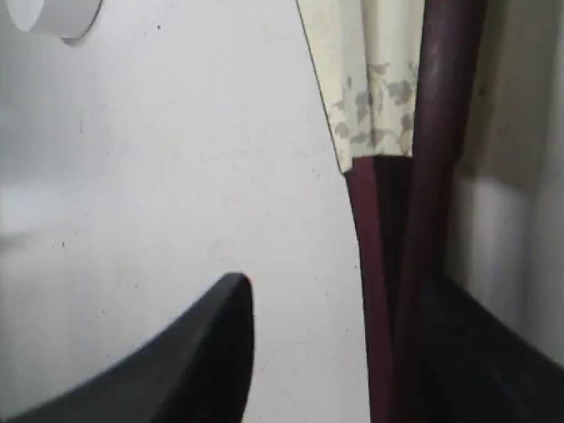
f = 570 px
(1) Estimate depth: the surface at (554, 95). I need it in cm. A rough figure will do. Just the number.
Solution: 13
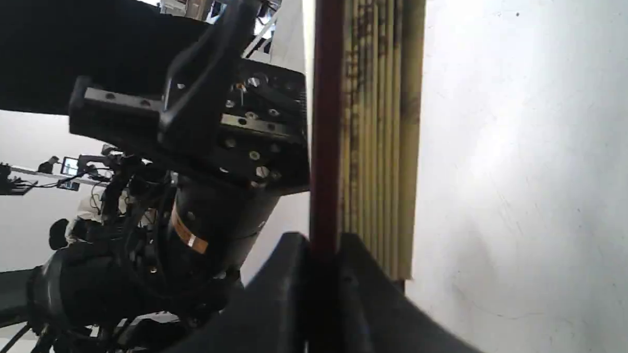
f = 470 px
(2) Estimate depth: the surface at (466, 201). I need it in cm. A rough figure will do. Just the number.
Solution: 30
